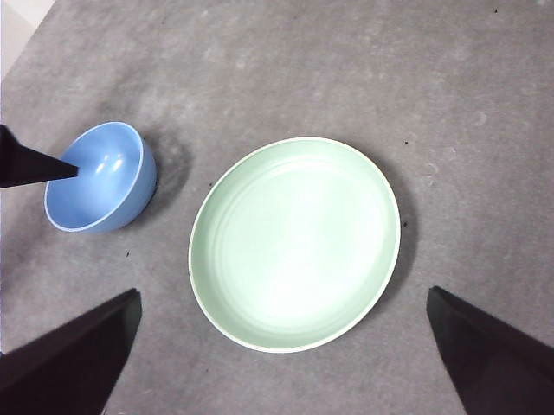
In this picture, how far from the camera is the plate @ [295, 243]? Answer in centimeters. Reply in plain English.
The z-distance from the camera to the plate @ [295, 243] is 36.2 cm.
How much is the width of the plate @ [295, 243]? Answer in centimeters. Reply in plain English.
Side to side, the width of the plate @ [295, 243] is about 19.1 cm.
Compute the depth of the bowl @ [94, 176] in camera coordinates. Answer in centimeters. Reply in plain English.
Measured from the camera, the bowl @ [94, 176] is 48.6 cm away.
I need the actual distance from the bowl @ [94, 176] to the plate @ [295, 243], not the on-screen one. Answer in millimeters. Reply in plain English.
A string stretched from the bowl @ [94, 176] to the plate @ [295, 243] would measure 284 mm.
